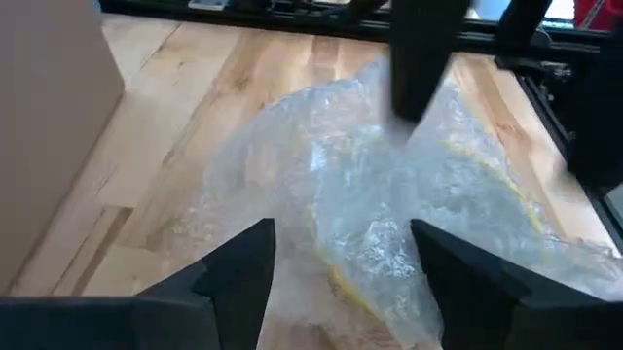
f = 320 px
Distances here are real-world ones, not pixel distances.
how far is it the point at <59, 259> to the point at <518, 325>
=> About 24.2 cm
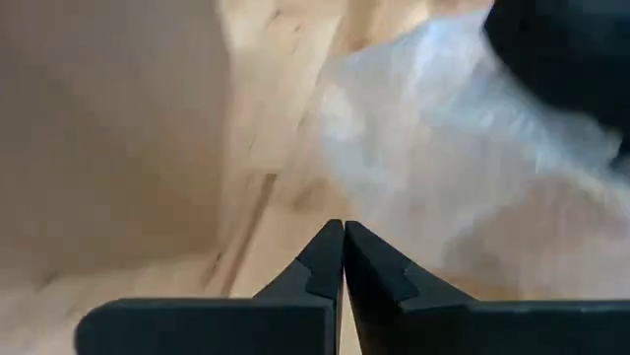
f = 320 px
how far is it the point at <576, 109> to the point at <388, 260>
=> About 10.0 cm
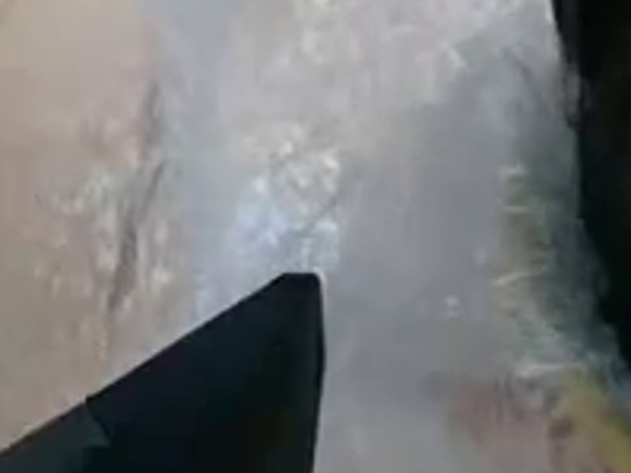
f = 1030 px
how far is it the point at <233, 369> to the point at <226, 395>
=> About 0.5 cm
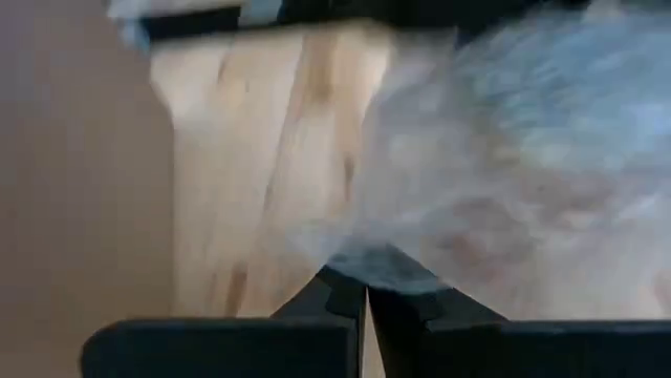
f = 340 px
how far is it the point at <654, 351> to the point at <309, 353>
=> About 3.6 cm
